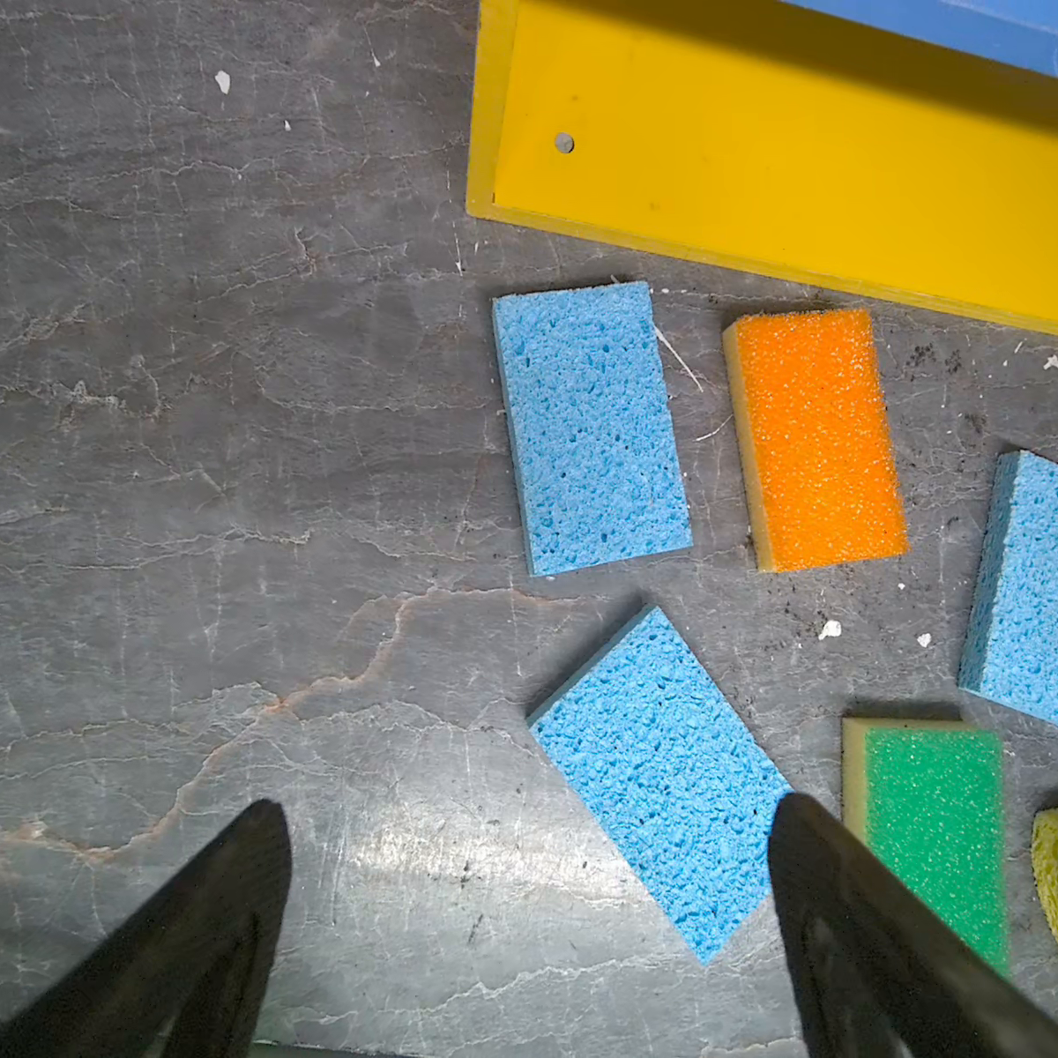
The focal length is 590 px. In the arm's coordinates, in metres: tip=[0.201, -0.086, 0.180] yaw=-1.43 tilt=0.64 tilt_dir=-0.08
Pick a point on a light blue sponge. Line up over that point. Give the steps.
Light blue sponge: at (1041, 651)
Where the gripper would land: (462, 689)
Offset right in the picture ≈ 0.284 m
Offset up in the picture ≈ 0.010 m
Picture right, in the arm's axes = (cos(yaw), sin(yaw)) = (cos(-1.43), sin(-1.43)) = (0.140, -0.990)
Picture up, in the arm's axes = (-sin(yaw), cos(yaw)) = (0.990, 0.140)
Move = offset right · picture right + offset up · picture up = 0.284 · (0.140, -0.990) + 0.010 · (0.990, 0.140) = (0.050, -0.280) m
Target = tip + move = (0.201, -0.086) + (0.050, -0.280) = (0.251, -0.366) m
Distance to move = √(0.050² + (-0.280)²) = 0.284 m
Lined up already (within 0.02 m)? 0.284 ≥ 0.02, so no
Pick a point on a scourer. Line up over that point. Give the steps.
Scourer: at (800, 361)
Where the gripper would land: (462, 689)
Offset right in the picture ≈ 0.158 m
Offset up in the picture ≈ 0.140 m
Picture right, in the arm's axes = (cos(yaw), sin(yaw)) = (cos(-1.43), sin(-1.43)) = (0.140, -0.990)
Picture up, in the arm's axes = (-sin(yaw), cos(yaw)) = (0.990, 0.140)
Move = offset right · picture right + offset up · picture up = 0.158 · (0.140, -0.990) + 0.140 · (0.990, 0.140) = (0.161, -0.137) m
Target = tip + move = (0.201, -0.086) + (0.161, -0.137) = (0.362, -0.223) m
Distance to move = √(0.161² + (-0.137)²) = 0.211 m
Lined up already (within 0.02 m)? 0.211 ≥ 0.02, so no
